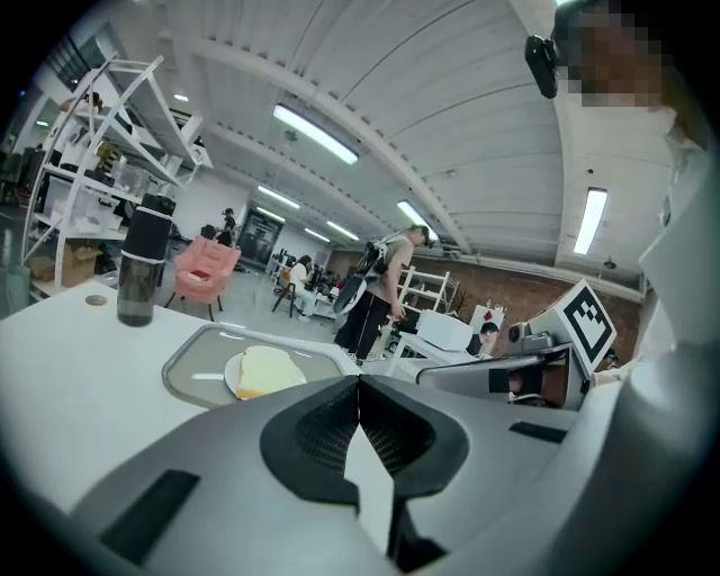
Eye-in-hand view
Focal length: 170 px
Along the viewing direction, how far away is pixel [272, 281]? approximately 217 in
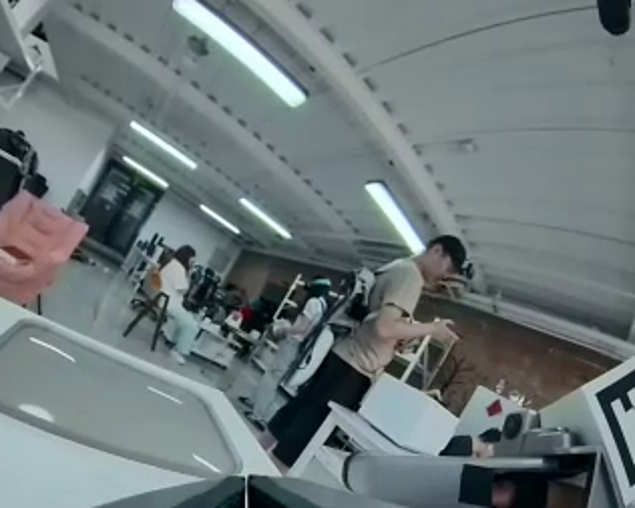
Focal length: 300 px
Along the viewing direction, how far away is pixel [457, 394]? approximately 132 in
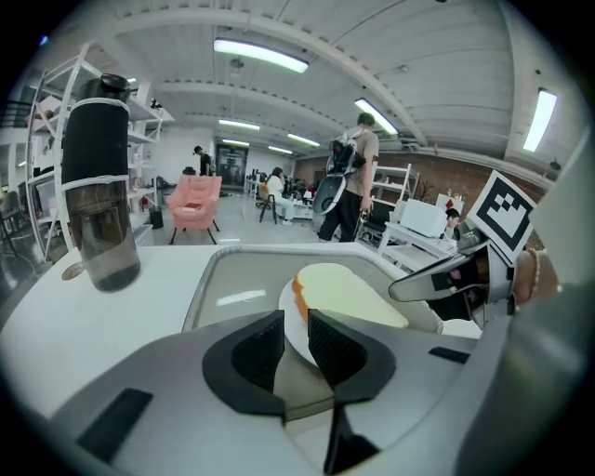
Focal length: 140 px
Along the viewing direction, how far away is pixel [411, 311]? approximately 7 in
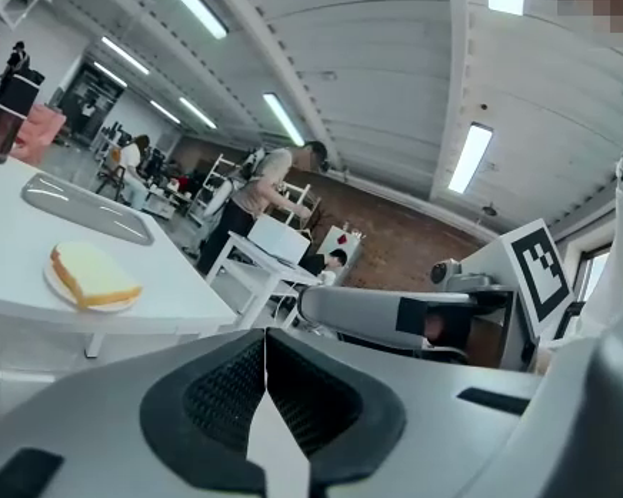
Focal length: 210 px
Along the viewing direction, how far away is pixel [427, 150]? approximately 109 in
